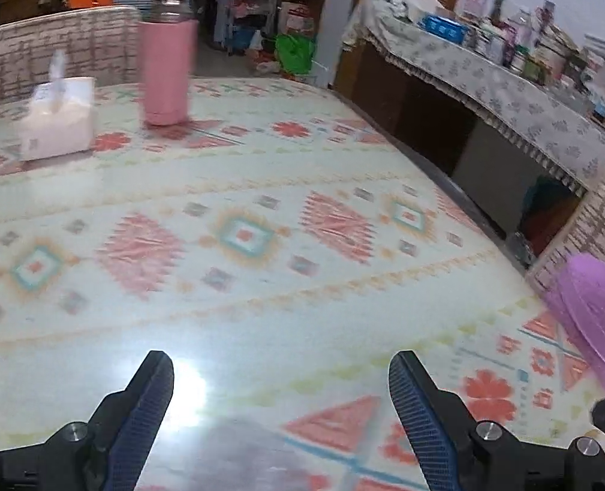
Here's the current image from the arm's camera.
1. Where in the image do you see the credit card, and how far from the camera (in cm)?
I can't answer that: there isn't a credit card in the photo.
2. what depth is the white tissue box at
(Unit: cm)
Roughly 33.9 centimetres.
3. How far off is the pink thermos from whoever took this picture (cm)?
Roughly 39.8 centimetres.
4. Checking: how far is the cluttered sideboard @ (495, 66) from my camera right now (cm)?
Roughly 99.4 centimetres.
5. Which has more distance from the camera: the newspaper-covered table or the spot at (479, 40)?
This photo doesn't show any newspaper-covered table.
